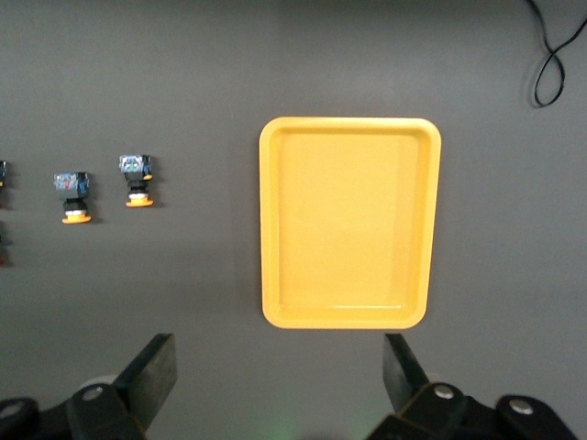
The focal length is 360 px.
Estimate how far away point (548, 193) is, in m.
0.557
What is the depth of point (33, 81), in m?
0.534
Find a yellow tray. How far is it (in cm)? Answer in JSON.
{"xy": [348, 225], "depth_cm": 57.2}
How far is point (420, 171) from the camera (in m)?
0.546
